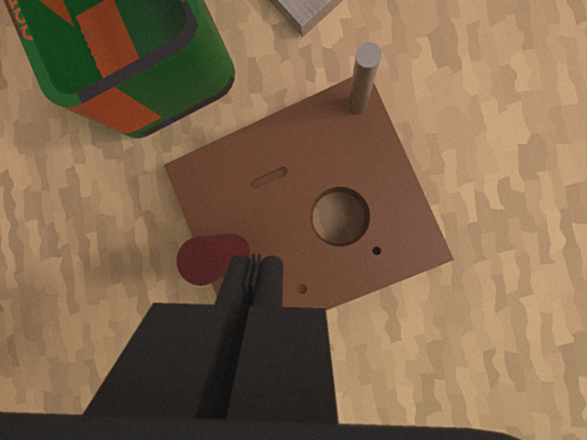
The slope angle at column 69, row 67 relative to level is 90°.
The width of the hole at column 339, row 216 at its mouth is 4.2 centimetres.
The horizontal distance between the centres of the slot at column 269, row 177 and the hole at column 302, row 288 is 8.2 centimetres.
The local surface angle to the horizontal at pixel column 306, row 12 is 1°.
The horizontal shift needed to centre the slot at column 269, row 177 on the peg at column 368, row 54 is 7.9 centimetres.
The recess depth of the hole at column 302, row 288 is 0.3 centimetres.
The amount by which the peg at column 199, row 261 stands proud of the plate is 5.8 centimetres.
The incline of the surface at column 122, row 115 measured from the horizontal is 90°.
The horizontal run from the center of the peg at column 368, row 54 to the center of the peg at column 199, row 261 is 13.6 centimetres.
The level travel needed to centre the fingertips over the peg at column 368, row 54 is 11.0 centimetres.
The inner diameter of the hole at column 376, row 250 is 0.6 centimetres.
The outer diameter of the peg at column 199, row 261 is 2.7 centimetres.
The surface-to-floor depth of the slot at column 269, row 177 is 0.3 centimetres.
